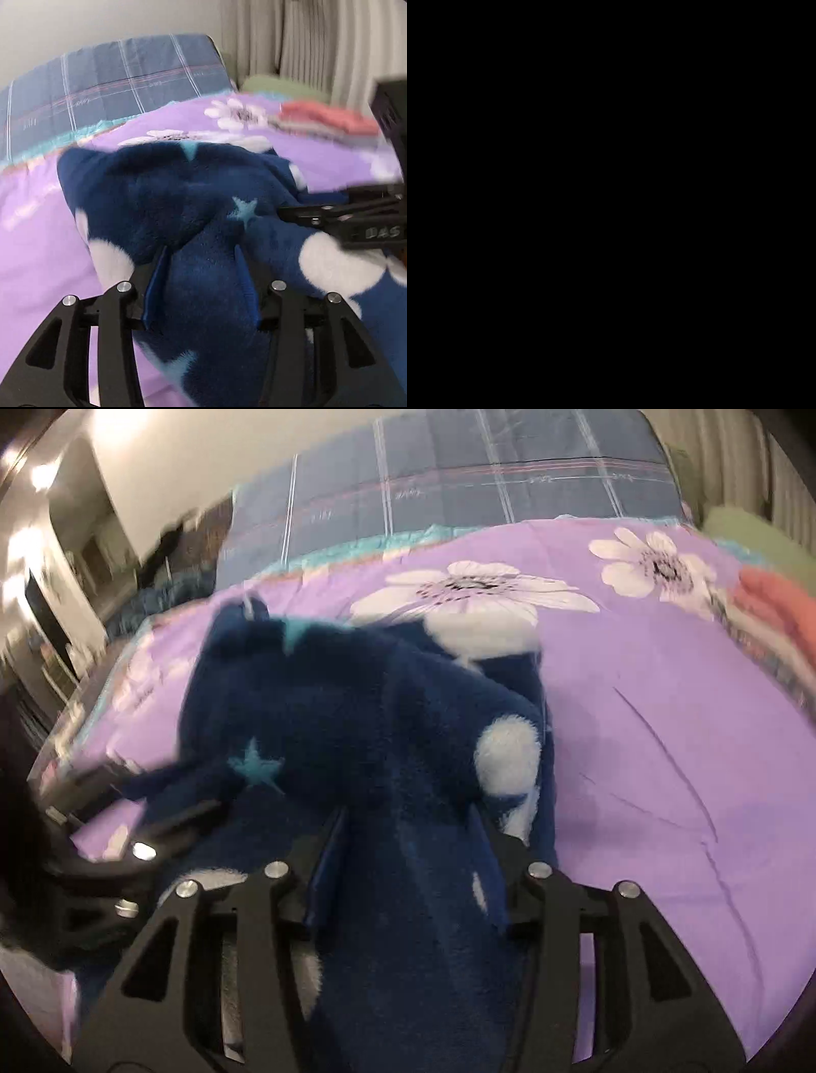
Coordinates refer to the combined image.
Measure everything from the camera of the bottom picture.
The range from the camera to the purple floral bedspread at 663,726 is 0.119 m.
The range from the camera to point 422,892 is 0.087 m.
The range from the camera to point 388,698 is 0.123 m.
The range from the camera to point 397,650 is 0.133 m.
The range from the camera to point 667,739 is 0.114 m.
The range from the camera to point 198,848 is 0.102 m.
